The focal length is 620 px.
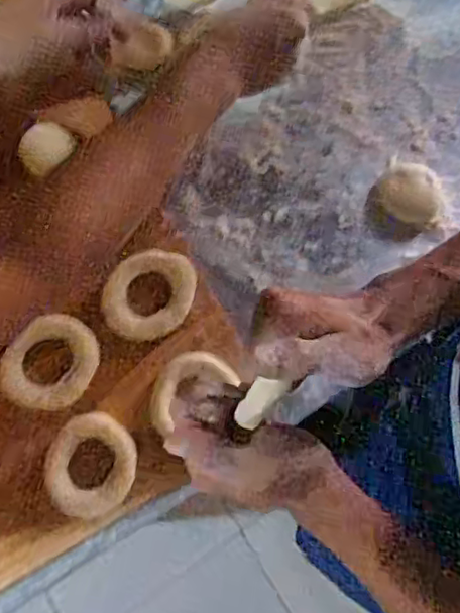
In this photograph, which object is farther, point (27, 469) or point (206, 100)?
point (206, 100)

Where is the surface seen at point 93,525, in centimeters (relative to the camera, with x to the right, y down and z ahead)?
(-10.9, 16.9, 52.6)

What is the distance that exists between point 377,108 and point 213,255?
22.3 cm

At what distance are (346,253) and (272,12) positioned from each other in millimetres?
267

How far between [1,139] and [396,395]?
41.8 centimetres

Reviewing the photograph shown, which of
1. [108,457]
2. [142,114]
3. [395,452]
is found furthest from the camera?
[142,114]

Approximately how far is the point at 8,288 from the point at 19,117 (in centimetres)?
16.8

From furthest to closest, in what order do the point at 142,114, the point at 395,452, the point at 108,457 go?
the point at 142,114 > the point at 108,457 > the point at 395,452

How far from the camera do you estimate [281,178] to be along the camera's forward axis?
584 millimetres

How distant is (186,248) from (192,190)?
0.197 feet

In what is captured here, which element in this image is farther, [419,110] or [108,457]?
[419,110]

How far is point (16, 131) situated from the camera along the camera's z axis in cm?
57.3

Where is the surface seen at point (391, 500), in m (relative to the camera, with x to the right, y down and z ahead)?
(0.103, 0.121, 0.426)

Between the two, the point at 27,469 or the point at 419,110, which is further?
the point at 419,110

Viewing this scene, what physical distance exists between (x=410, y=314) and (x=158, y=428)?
0.226m

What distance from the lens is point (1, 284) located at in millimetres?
549

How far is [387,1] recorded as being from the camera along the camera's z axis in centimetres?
61.5

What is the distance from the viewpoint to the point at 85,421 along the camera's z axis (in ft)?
1.741

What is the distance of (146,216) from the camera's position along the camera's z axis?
572 millimetres

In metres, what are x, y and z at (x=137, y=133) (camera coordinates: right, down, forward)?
(-0.091, -0.170, 0.587)

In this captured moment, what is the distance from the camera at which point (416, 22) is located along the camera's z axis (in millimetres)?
614

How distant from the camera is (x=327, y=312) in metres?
0.390

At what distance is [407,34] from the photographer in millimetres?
611
